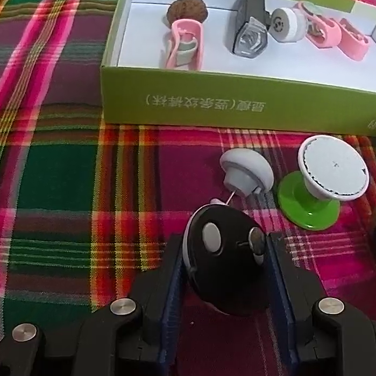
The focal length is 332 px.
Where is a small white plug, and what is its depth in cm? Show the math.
Location: (244, 172)
Endpoints: (242, 148), (251, 196)
Size in the image = sqrt((251 - 242)^2 + (196 - 148)^2) = 49 px
Actual size ≈ 2.1 cm
Distance = focal length * actual size / size in the image = 332 * 2.1 / 49 = 14.2 cm
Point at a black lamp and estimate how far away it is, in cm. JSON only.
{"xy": [251, 30], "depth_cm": 20.7}
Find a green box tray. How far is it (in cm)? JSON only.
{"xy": [257, 111], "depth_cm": 16.8}
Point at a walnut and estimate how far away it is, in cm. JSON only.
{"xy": [187, 9], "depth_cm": 21.5}
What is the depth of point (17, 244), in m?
0.116
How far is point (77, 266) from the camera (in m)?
0.118
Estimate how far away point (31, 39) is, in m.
0.201
